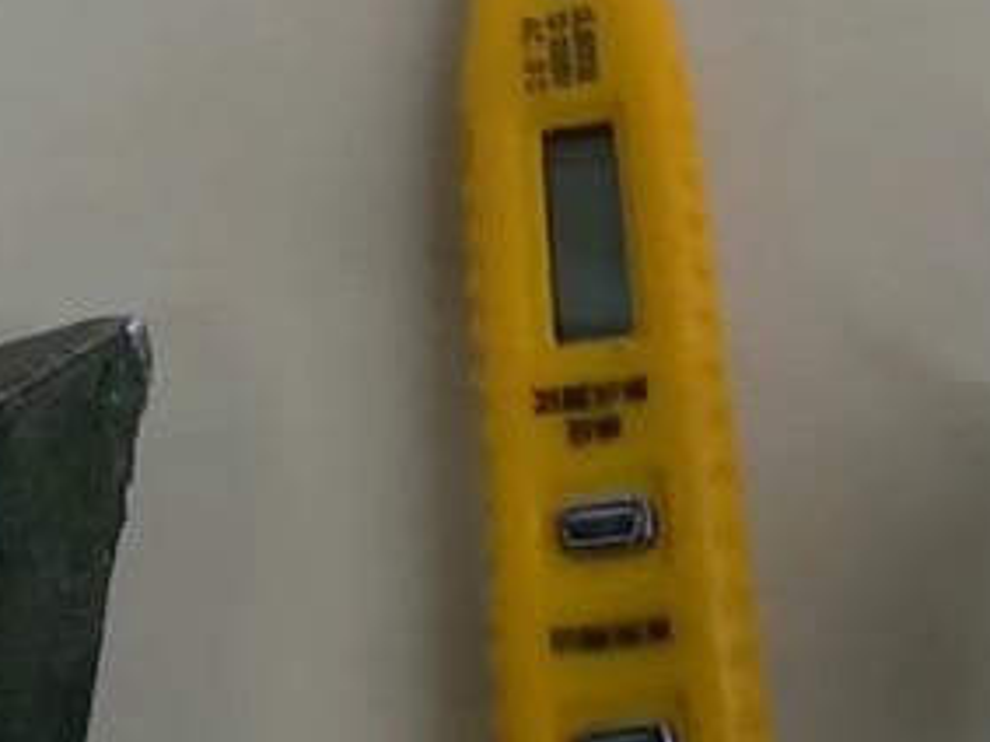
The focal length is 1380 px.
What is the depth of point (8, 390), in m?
0.075
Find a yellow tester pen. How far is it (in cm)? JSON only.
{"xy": [634, 729], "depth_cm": 8.9}
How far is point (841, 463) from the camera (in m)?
0.103
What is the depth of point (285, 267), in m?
0.109
